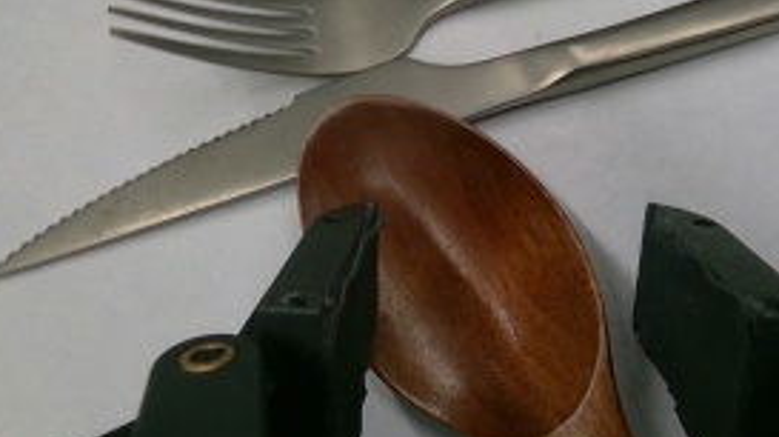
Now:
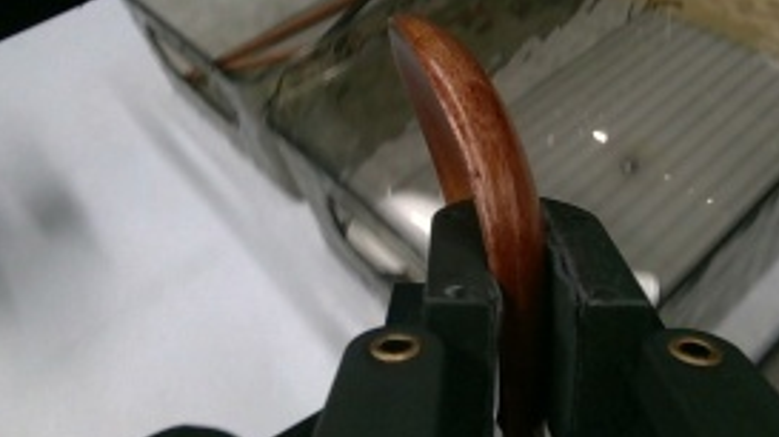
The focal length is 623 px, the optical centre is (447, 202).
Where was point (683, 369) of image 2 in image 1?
on the gripper
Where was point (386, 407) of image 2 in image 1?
on the gripper
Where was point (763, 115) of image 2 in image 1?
out of view
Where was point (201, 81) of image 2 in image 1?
out of view
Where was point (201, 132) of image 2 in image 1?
out of view
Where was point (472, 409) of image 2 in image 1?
on the gripper
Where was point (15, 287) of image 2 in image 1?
out of view
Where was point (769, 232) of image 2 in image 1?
out of view
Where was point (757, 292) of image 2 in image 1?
out of view
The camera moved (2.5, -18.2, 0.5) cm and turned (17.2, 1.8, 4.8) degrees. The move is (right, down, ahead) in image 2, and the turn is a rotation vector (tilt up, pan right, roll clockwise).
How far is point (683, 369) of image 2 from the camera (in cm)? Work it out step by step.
Same point in image 1: it moves with the camera, so can't triangulate
Depth by eye ≈ 6.4 cm
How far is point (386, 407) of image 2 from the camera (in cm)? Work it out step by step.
Same point in image 1: it moves with the camera, so can't triangulate
Depth by eye ≈ 5.9 cm
